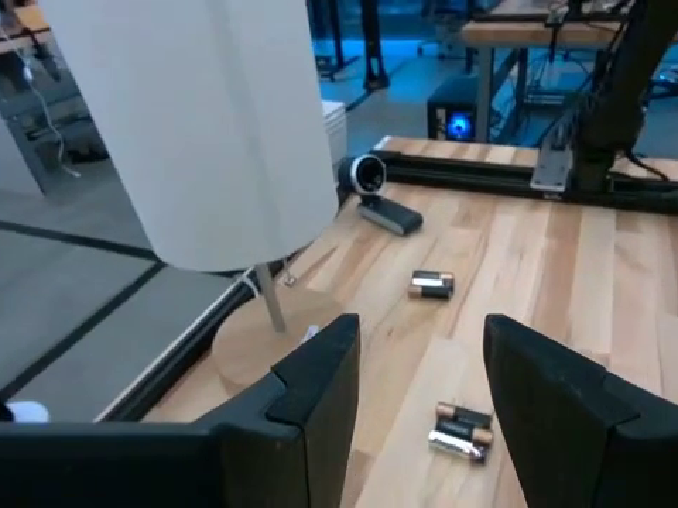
Prompt: Robot self-check: advance 56 centimetres in gripper direction; still short of the single at <430, 287>?
Response: No

Prompt: Exercise: find the lateral displacement from the fingertips to the single at <430, 287>. I need it in cm. No need to be exact. Use a full sentence.
Response: Centering the tool tip on the single at <430, 287> calls for a sideways translation of 4 centimetres to the right.

